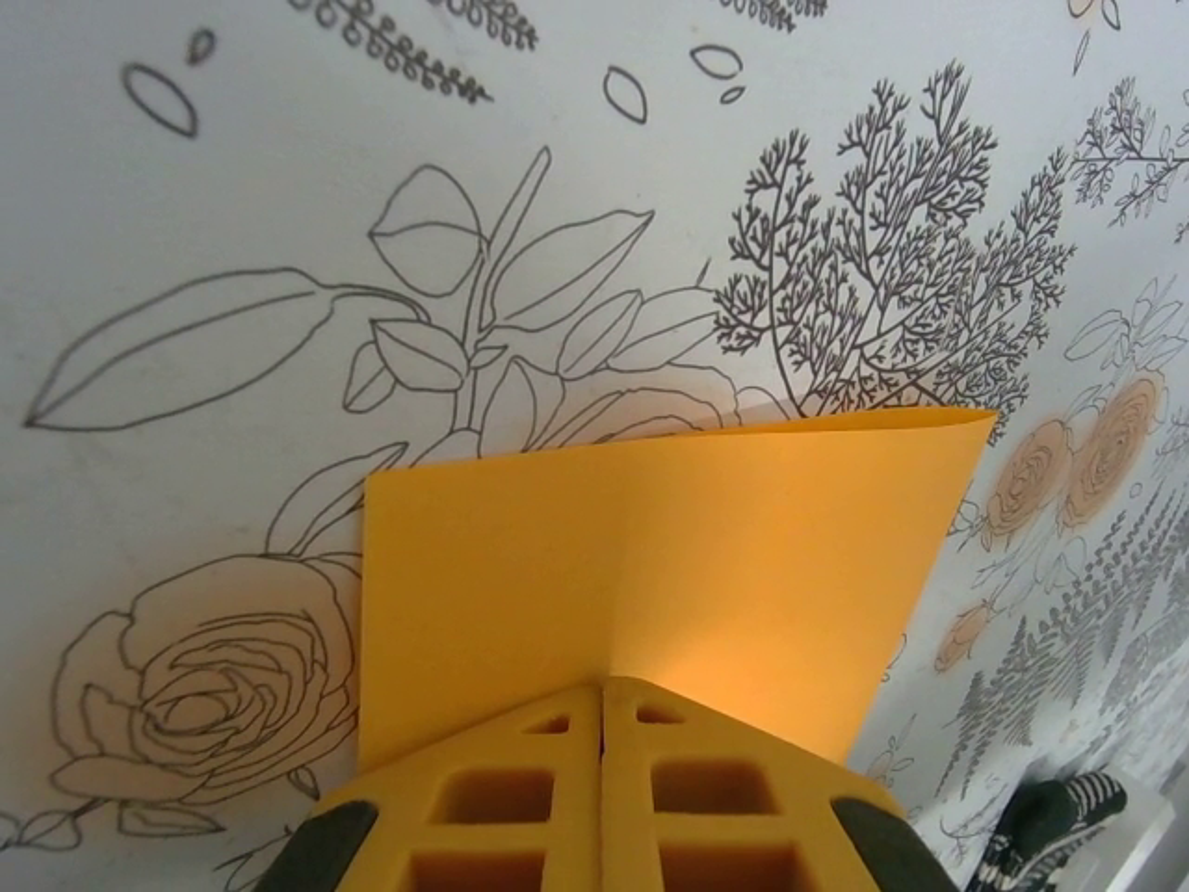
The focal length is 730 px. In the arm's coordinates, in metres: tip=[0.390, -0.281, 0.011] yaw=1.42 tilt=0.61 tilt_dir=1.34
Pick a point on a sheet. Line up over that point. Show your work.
Sheet: at (651, 558)
Spot straight below the gripper: (594, 711)
Offset right in the image ≈ 0.008 m
Offset up in the image ≈ 0.023 m
Image right, in the arm's axes = (cos(yaw), sin(yaw)) = (cos(1.42), sin(1.42)) = (0.150, 0.989)
Image up, in the arm's axes = (-sin(yaw), cos(yaw)) = (-0.989, 0.150)
Move = offset right · image right + offset up · image up = 0.008 · (0.150, 0.989) + 0.023 · (-0.989, 0.150) = (-0.022, 0.011) m
Target = tip + move = (0.390, -0.281) + (-0.022, 0.011) = (0.368, -0.270) m
Distance to move = √((-0.022)² + 0.011²) = 0.025 m
Already lined up (within 0.02 m)? 0.025 ≥ 0.02, so no
